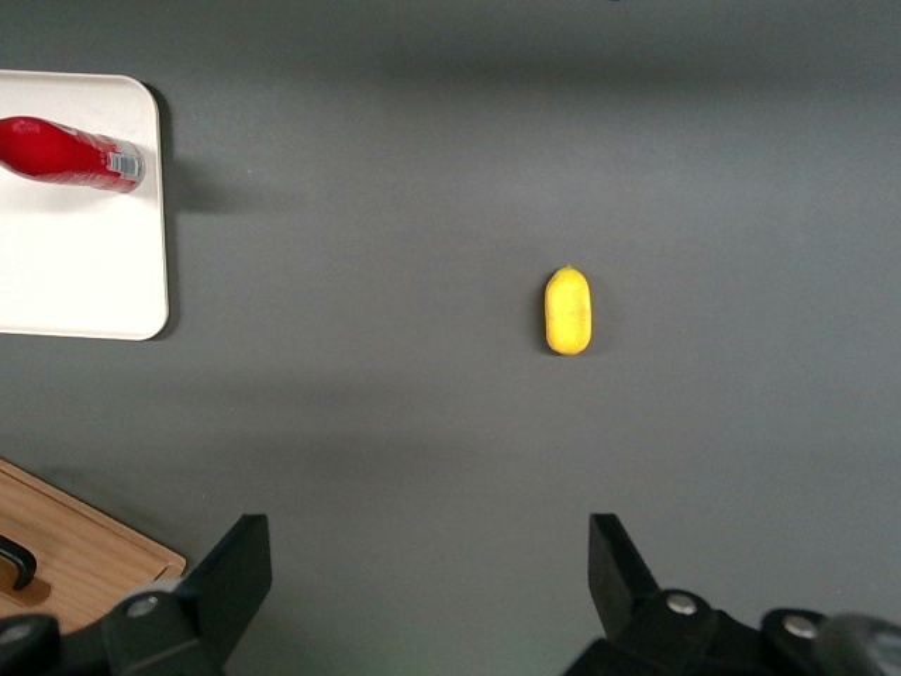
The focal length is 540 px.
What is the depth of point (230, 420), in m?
0.603
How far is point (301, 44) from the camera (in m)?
0.532
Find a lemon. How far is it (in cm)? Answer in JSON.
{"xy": [569, 309], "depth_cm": 52.4}
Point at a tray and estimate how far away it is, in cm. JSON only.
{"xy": [83, 269], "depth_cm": 57.6}
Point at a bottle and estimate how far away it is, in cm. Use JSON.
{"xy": [69, 152], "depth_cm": 45.1}
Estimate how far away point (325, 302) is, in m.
0.578
